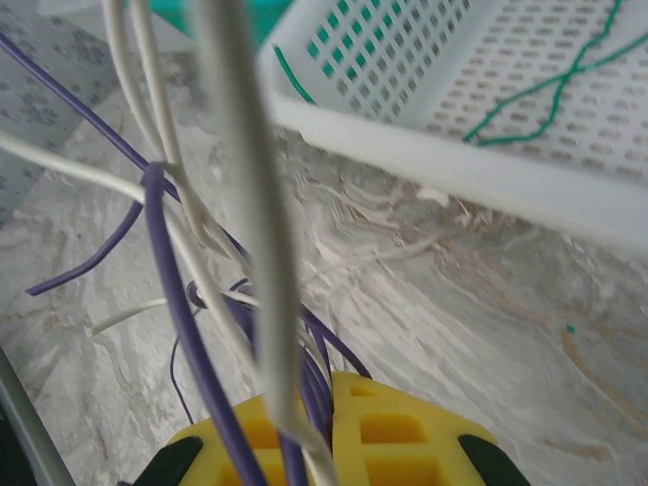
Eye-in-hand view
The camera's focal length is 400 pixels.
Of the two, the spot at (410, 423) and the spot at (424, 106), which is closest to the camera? The spot at (410, 423).
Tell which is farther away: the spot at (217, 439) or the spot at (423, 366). The spot at (423, 366).
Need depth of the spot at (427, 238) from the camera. 23.5 cm.
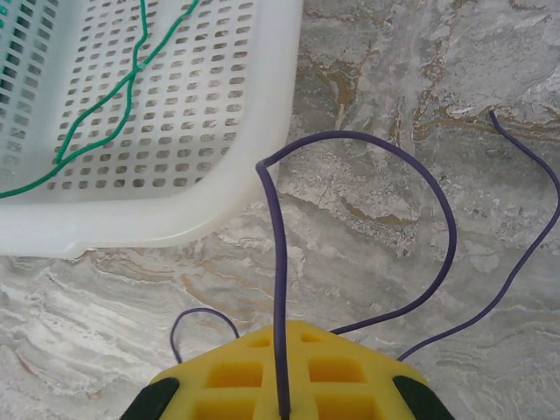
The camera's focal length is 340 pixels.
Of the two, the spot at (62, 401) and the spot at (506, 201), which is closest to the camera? The spot at (506, 201).
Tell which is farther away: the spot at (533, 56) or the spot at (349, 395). The spot at (533, 56).
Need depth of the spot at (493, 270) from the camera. 15.6 cm.
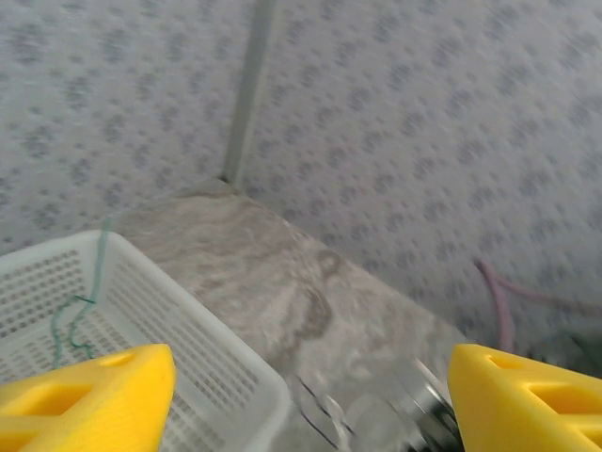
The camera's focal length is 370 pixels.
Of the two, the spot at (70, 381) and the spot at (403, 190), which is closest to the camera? The spot at (70, 381).
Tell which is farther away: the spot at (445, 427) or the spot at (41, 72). The spot at (41, 72).
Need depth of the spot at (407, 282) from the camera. 80.9 cm.
